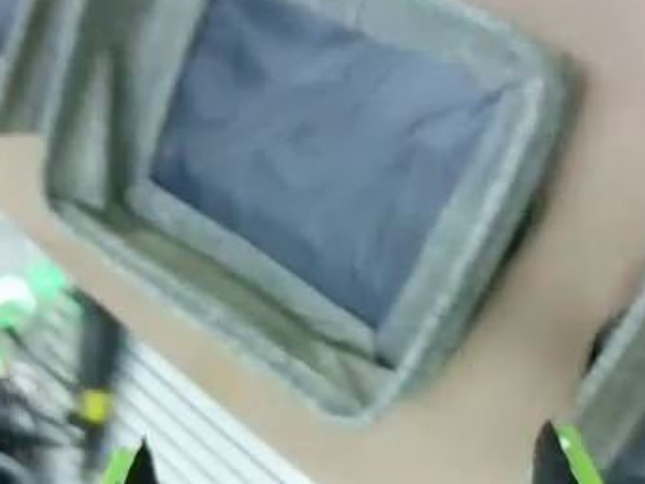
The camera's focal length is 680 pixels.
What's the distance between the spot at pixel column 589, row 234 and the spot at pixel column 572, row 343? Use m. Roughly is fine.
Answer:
0.06 meters
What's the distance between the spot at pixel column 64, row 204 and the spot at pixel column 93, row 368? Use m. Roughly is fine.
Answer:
0.34 meters
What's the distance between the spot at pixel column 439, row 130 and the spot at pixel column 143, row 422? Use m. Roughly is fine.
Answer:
0.53 meters
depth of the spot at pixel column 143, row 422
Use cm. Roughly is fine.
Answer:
75 centimeters
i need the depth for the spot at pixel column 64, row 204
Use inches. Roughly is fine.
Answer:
18 inches
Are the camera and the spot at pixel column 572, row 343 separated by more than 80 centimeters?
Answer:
no
